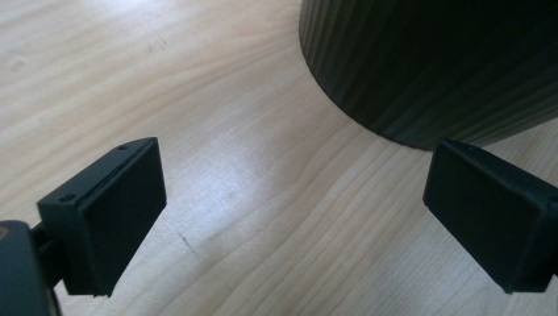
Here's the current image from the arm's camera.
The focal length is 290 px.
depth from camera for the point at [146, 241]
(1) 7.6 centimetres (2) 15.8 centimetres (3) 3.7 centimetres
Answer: (2) 15.8 centimetres
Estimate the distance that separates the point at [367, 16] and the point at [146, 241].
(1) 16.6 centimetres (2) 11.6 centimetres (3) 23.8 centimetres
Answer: (1) 16.6 centimetres
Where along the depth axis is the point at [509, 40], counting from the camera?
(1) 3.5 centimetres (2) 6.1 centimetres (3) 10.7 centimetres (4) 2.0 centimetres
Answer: (3) 10.7 centimetres
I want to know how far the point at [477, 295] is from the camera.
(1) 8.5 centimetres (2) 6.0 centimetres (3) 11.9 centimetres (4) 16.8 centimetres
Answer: (4) 16.8 centimetres
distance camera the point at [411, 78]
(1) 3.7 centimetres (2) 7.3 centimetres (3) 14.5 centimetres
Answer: (3) 14.5 centimetres
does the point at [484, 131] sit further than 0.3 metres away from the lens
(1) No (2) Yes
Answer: (1) No
